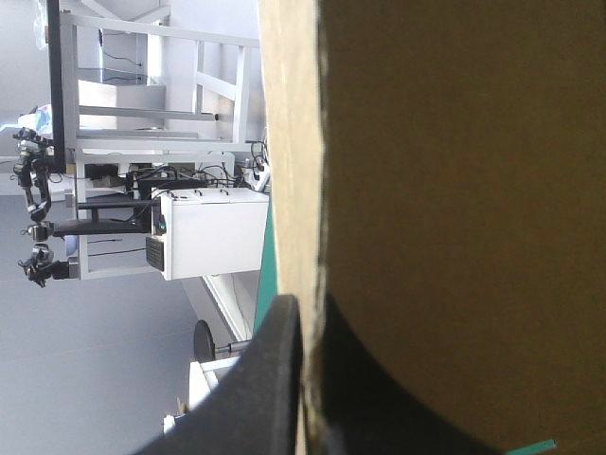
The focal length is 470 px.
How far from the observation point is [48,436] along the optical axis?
2.323 m

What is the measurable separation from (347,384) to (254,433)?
1.9cm

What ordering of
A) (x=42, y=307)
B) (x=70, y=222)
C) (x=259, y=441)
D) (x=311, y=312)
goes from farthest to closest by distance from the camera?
1. (x=42, y=307)
2. (x=70, y=222)
3. (x=311, y=312)
4. (x=259, y=441)

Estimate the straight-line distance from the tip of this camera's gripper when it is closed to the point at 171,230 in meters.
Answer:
2.127

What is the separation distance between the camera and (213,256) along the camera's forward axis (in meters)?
2.284

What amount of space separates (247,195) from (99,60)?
8.844 feet

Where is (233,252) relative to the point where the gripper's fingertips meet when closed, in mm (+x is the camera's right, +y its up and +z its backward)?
(-330, -211, -2209)

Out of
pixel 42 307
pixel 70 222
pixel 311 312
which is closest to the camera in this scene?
pixel 311 312

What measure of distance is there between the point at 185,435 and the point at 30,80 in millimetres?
4051

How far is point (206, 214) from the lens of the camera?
2.221m

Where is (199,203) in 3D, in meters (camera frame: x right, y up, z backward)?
(-0.469, 0.003, -2.196)

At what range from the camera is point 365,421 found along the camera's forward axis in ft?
0.215

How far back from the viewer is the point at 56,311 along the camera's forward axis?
3.155 meters

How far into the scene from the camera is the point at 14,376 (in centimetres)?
260.9

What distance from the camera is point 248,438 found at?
0.062 metres

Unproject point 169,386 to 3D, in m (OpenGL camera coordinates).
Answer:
(-0.760, -1.064, -2.751)

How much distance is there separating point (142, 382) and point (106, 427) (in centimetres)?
34.0

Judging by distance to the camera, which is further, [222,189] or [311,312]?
[222,189]

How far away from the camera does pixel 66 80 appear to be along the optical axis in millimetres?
2183

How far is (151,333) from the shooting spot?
313.8cm

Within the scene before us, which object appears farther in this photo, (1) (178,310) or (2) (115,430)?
(1) (178,310)

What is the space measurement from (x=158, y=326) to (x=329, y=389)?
3381 millimetres

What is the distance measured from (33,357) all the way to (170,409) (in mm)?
886

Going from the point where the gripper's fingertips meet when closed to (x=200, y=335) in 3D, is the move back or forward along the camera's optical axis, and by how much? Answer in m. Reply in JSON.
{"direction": "forward", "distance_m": 2.227}

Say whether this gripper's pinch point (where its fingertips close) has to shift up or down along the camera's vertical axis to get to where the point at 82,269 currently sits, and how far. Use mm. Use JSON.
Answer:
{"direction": "down", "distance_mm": 336}

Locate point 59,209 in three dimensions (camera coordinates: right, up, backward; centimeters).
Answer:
(-131.4, -3.3, -258.5)

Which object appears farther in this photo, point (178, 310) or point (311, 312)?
point (178, 310)
